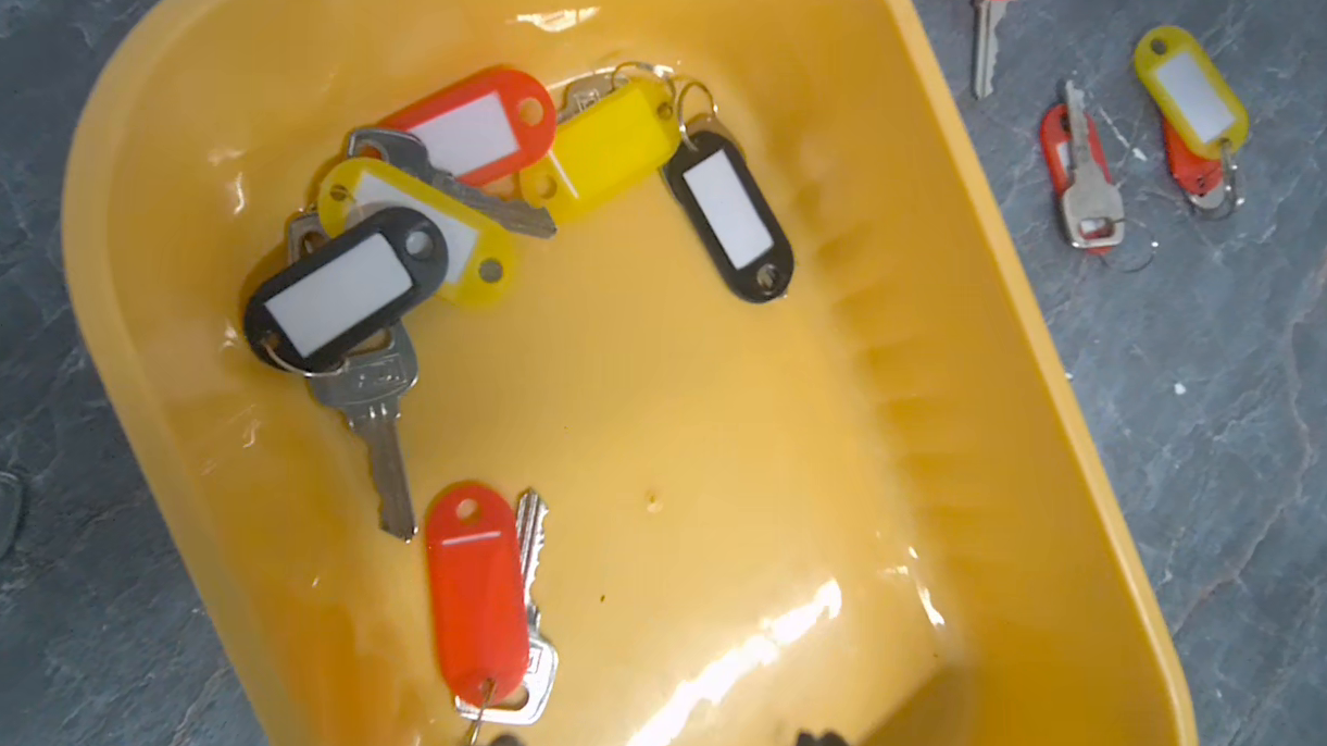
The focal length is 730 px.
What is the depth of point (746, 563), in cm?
20.5
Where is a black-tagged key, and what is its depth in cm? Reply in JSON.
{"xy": [346, 293], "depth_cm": 17.3}
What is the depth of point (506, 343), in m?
0.191
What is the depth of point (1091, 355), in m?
0.247
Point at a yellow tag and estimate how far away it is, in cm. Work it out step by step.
Pixel: (1201, 107)
Edge pixels: (1147, 33), (1227, 145)
Size in the image = √((1227 - 1147)² + (145 - 33)²) = 138 px
True size ≈ 4.7 cm
Distance = focal length · true size / size in the image = 730 · 4.7 / 138 = 24.9 cm
